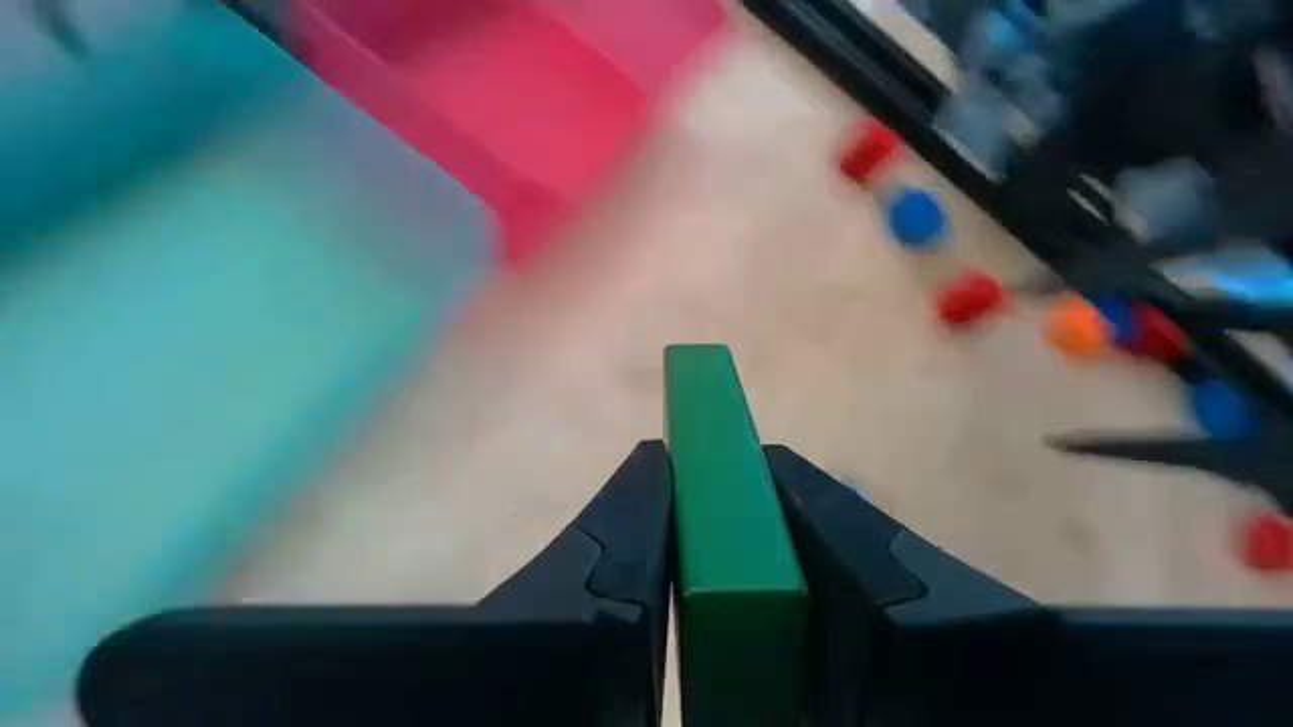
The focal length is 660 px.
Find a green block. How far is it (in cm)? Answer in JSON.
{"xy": [720, 505], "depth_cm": 8.4}
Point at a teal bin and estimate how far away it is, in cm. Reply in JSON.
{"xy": [182, 344], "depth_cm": 22.1}
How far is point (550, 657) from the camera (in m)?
0.035
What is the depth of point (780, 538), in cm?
7.8
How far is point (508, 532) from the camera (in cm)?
24.4
